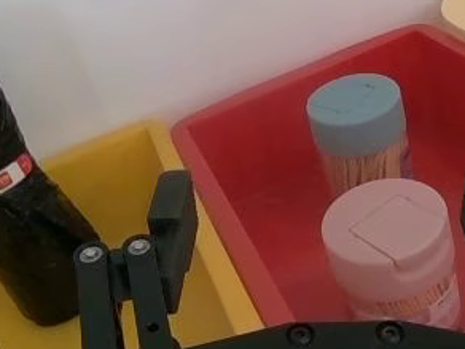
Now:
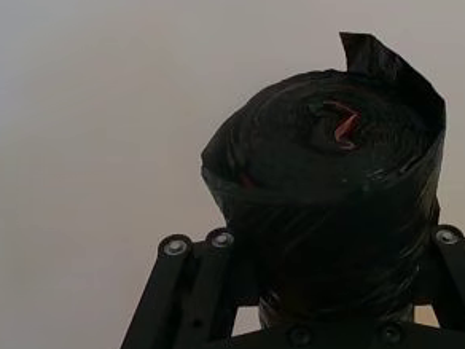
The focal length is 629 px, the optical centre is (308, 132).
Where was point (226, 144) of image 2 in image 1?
moved
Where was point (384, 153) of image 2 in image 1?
moved
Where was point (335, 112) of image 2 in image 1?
moved
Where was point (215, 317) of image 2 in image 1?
on the gripper
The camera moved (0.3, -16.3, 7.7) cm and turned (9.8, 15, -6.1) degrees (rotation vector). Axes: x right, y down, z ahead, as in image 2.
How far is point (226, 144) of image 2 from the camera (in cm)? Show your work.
Same point in image 1: it moved, so can't triangulate
Depth by eye ~ 15.1 cm
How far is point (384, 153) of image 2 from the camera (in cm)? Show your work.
Same point in image 1: it moved, so can't triangulate
Depth by eye ~ 14.1 cm
